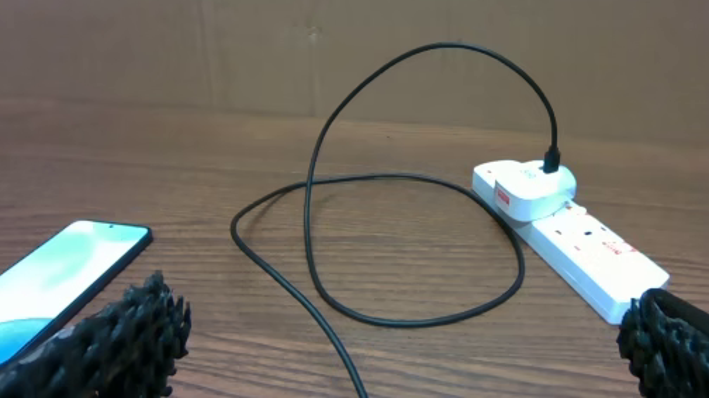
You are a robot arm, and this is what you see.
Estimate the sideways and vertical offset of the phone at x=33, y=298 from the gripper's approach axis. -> In the end effector's frame, pointing the fingers straight at the phone at x=33, y=298 calls for a shift of 27 cm left and 16 cm down.
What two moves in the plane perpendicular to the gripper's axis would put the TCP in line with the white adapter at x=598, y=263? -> Move the gripper 14 cm right and 16 cm down.
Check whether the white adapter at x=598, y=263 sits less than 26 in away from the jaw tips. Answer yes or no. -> Yes
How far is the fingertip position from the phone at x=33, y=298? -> The phone at x=33, y=298 is 35 cm away.
